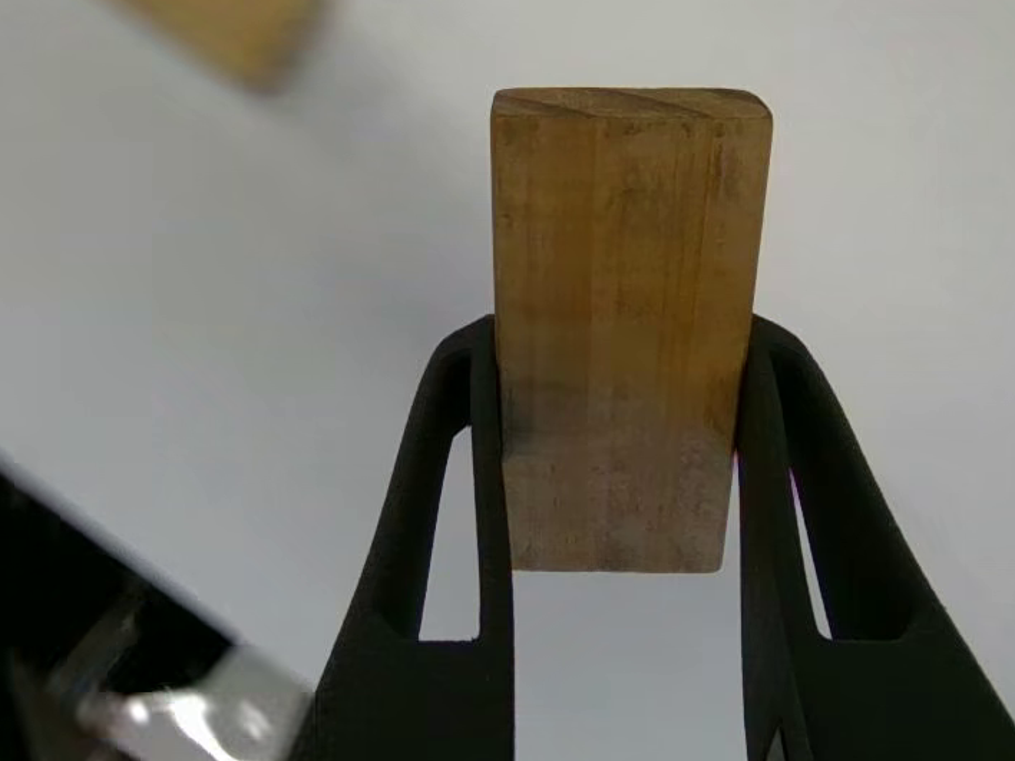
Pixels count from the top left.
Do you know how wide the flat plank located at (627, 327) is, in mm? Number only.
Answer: 32
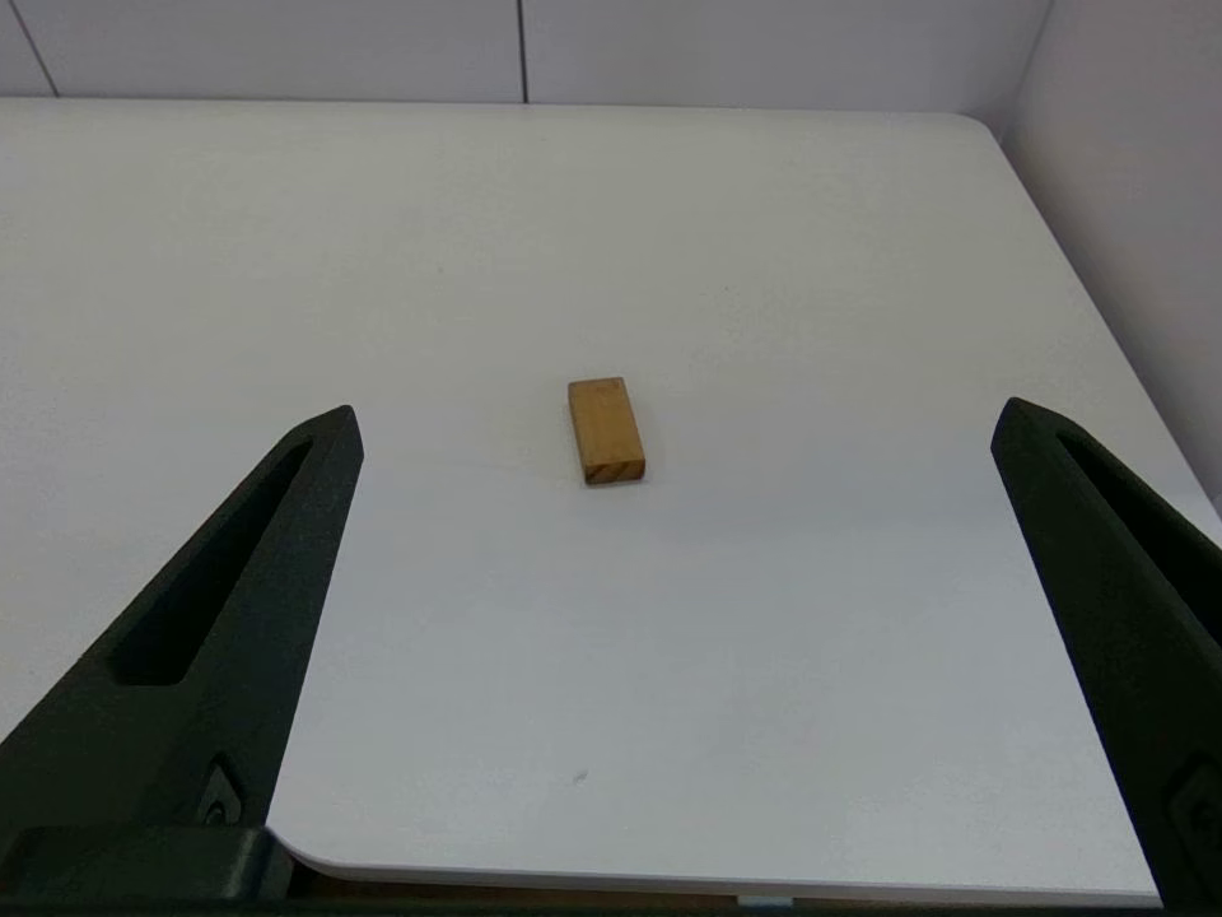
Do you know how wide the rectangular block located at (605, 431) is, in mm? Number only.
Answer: 31
